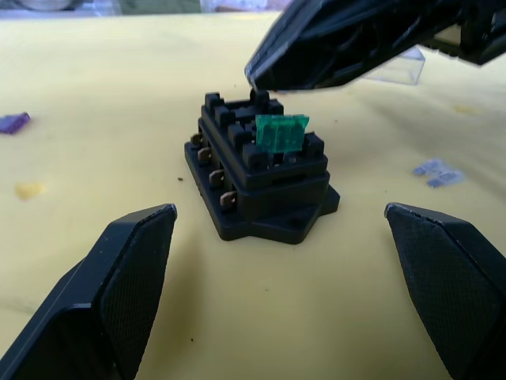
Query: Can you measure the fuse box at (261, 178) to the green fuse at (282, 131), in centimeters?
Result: I'd say 1.8 centimeters.
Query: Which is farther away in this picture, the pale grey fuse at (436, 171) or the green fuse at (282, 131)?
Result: The pale grey fuse is the more distant one.
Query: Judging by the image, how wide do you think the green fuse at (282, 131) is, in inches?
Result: About 0.7 inches across.
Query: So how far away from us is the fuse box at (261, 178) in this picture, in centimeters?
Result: I'd say 10.9 centimeters.
